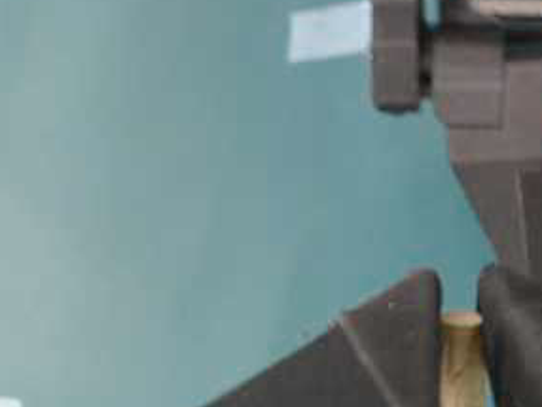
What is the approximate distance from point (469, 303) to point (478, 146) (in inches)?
3.13

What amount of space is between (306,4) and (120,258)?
4.13 inches

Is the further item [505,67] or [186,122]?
[186,122]

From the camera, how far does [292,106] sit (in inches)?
15.40

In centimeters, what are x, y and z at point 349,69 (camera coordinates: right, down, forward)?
(2.5, -4.3, 39.5)

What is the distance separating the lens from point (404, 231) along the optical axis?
36.2 centimetres

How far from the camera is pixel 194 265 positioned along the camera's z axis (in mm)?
369

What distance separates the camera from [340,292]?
1.165ft

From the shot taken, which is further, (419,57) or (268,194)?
(268,194)

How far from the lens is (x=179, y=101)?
39.9 centimetres

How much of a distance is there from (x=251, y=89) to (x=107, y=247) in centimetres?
6.8

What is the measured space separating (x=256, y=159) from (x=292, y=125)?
0.016 m

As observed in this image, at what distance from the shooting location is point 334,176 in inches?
14.81

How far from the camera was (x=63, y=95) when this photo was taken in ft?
1.333

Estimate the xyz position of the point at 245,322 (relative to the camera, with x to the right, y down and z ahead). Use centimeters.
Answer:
(-0.7, 3.4, 35.6)

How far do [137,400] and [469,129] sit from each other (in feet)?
0.434

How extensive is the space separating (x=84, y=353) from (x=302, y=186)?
3.20 inches

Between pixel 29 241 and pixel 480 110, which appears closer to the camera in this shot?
pixel 480 110

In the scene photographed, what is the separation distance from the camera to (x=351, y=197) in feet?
1.217

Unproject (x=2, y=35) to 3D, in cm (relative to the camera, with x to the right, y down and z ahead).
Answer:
(-8.8, -5.5, 42.0)

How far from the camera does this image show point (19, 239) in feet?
1.260
